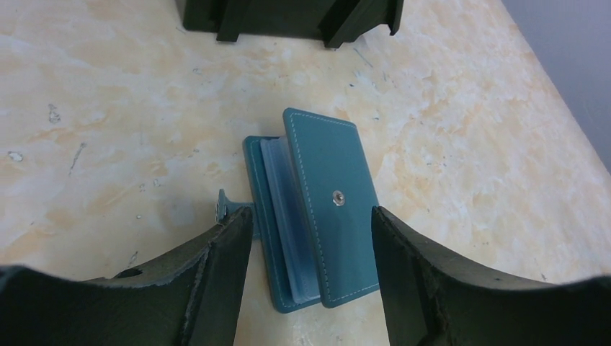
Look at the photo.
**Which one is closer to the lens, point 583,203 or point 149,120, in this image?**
Point 149,120.

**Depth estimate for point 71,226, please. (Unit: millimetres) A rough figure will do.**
138 mm.

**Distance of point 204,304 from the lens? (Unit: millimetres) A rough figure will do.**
84 mm.

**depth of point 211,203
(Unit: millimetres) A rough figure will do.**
171 mm.

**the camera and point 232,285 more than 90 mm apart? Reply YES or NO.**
YES.

